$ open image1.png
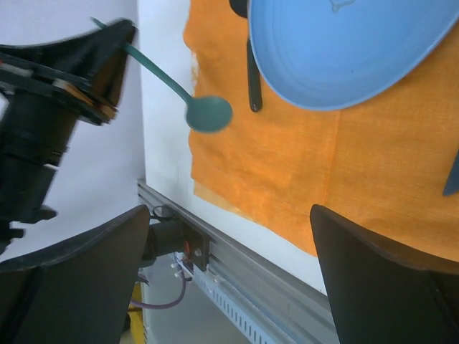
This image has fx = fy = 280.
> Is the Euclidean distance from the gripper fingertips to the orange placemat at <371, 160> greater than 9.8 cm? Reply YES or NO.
YES
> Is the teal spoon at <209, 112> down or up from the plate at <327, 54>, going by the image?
down
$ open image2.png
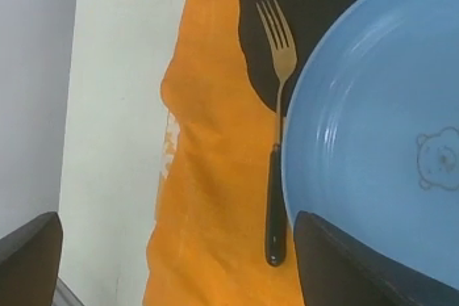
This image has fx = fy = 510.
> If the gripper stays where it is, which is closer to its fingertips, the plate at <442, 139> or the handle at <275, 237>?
the plate
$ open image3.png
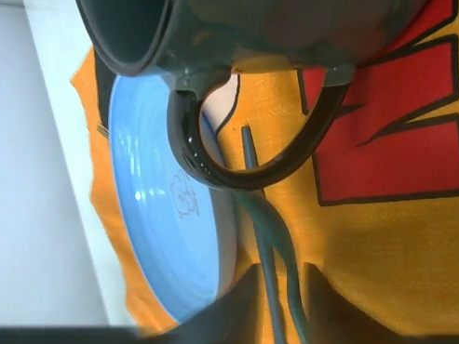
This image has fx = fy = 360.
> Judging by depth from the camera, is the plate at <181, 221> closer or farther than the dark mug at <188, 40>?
farther
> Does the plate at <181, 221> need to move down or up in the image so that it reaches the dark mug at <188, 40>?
up
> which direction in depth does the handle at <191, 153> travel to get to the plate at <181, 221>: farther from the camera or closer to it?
farther
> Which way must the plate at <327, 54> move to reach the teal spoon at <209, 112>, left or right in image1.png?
left
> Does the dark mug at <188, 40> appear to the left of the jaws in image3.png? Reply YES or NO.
YES
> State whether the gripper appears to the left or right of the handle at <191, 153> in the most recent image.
right
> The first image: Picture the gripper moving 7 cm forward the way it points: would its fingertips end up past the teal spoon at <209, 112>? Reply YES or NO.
NO
